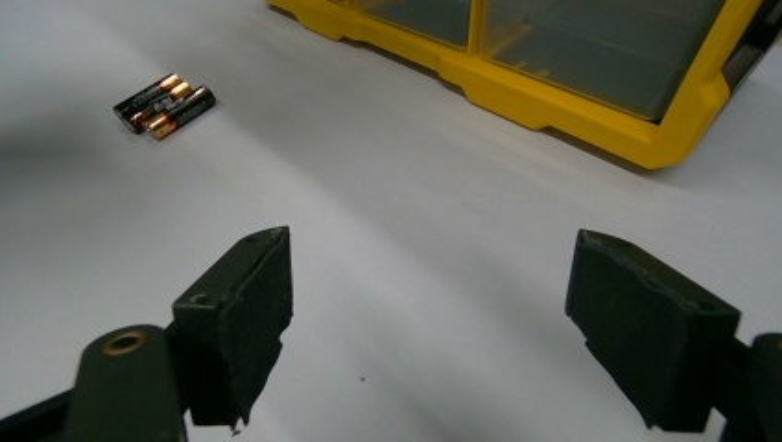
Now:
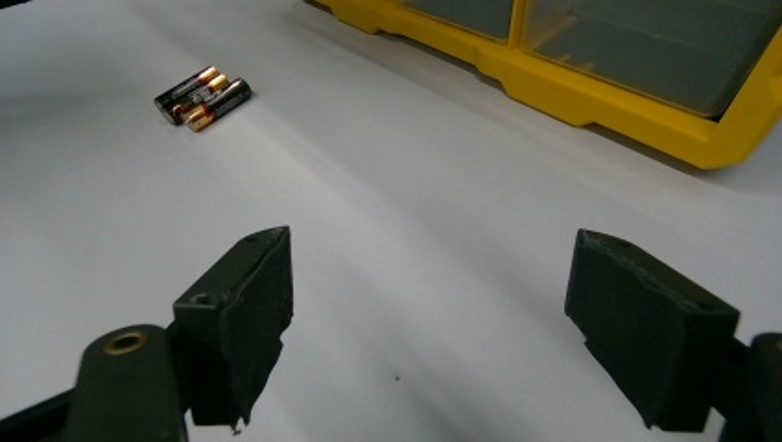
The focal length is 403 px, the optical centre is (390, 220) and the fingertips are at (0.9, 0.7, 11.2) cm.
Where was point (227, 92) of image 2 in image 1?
[190, 99]
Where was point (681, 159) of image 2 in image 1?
[629, 160]
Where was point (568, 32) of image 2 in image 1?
[525, 40]
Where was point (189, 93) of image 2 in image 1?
[150, 100]
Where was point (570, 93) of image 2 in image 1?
[527, 98]
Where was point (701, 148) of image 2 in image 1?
[646, 149]
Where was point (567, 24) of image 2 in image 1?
[523, 33]
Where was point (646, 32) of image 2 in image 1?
[593, 40]
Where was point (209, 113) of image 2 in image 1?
[171, 121]
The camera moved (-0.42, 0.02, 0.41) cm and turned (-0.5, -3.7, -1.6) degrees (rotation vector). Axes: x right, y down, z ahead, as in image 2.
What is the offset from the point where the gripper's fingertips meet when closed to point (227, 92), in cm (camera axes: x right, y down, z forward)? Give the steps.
In image 1: (190, 99)
Lens distortion: small
Corrected for the turn = (190, 99) rotated by (0.5, 3.7, 1.6) degrees = (224, 94)
Disparity in x = 224 − 227 = -3 px, too small to triangulate
Depth by eye ≈ 27.6 cm
Right of the camera ≈ -11.3 cm
Down from the camera ≈ -8.9 cm
Offset = (right, down, depth) − fingertips = (-11.3, -8.9, 27.6) − (0.9, 0.7, 11.2) = (-12.2, -9.6, 16.4) cm
Between the fingers? no
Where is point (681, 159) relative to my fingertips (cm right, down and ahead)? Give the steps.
In image 1: (629, 160)
Lens distortion: small, but the point shifts too little to triangulate reliably
Depth by eye ≈ 19.9 cm
Right of the camera ≈ 14.5 cm
Down from the camera ≈ -3.1 cm
Offset = (right, down, depth) − fingertips = (14.5, -3.1, 19.9) − (0.9, 0.7, 11.2) = (13.6, -3.8, 8.7) cm
Between the fingers? no
